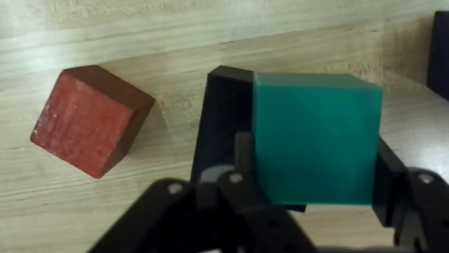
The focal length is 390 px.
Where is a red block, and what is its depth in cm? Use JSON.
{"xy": [96, 111], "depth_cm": 23.3}
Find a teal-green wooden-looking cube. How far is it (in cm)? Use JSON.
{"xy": [316, 119], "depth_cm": 14.5}
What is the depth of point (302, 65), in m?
0.269
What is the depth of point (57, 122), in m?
0.237
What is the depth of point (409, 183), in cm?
12.3
